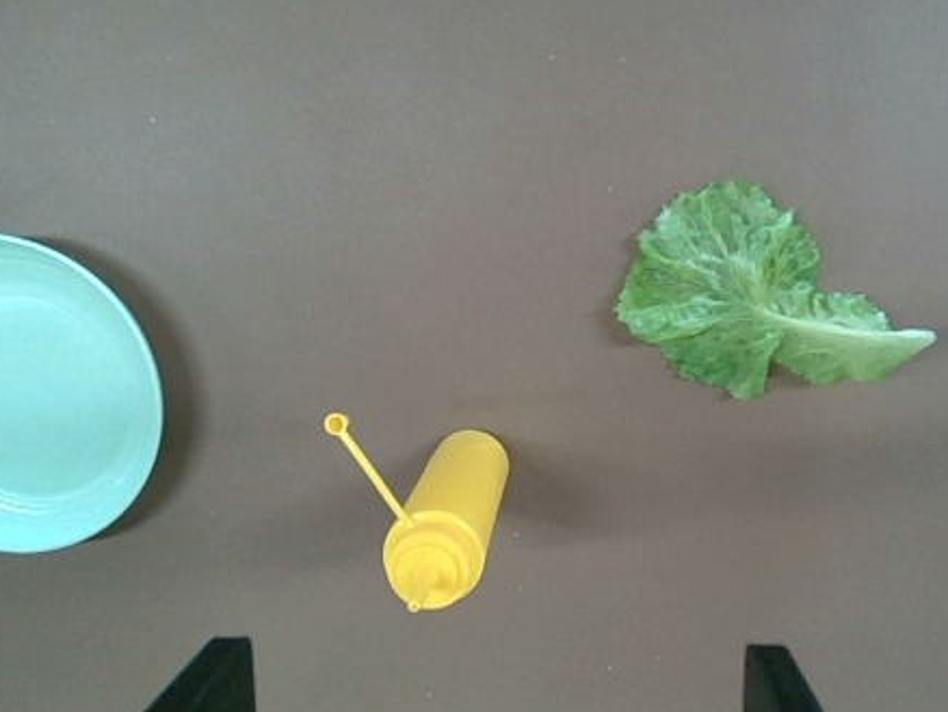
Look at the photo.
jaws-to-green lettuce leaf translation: 106 mm to the right, 61 mm up, 328 mm forward.
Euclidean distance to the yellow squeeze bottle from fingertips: 225 mm.
